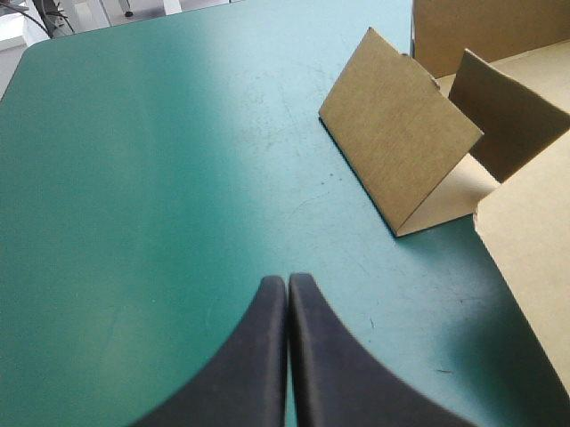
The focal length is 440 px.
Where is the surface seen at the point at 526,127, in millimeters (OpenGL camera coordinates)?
(172, 45, -313)

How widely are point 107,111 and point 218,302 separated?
31.1cm

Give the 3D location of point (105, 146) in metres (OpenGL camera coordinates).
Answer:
(-0.191, 0.049, -0.480)

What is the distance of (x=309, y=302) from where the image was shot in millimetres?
98

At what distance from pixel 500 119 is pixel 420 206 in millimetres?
89

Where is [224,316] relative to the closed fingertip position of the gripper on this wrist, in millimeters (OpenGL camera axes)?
(-43, -59, -199)

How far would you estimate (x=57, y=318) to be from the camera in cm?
33.7

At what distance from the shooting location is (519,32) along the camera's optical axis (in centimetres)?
47.1

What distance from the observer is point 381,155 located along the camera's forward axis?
0.38 meters

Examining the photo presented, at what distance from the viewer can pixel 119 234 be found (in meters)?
0.39

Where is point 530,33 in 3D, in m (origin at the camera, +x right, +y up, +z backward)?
(0.267, 0.170, -0.478)

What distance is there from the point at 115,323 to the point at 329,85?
334 mm

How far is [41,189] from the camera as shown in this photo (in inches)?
17.48

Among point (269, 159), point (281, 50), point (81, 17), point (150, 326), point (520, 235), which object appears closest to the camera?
point (520, 235)

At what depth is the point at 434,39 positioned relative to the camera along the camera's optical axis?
43.9 cm

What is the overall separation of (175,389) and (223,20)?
0.53m

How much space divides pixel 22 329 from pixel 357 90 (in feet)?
1.12

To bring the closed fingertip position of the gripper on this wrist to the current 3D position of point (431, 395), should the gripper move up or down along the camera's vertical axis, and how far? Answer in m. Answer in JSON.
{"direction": "down", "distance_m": 0.091}

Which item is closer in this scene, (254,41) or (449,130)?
(449,130)

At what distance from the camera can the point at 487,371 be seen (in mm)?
271

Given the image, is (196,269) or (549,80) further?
(549,80)

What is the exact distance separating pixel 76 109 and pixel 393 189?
39.4 centimetres

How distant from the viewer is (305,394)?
6.7 centimetres

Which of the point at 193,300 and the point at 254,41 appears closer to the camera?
the point at 193,300

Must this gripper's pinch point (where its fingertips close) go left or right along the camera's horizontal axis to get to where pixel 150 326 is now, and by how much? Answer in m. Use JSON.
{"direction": "left", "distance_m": 0.097}

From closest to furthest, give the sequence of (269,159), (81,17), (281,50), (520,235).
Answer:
(520,235) → (269,159) → (281,50) → (81,17)

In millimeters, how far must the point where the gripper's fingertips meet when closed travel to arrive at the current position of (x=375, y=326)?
199
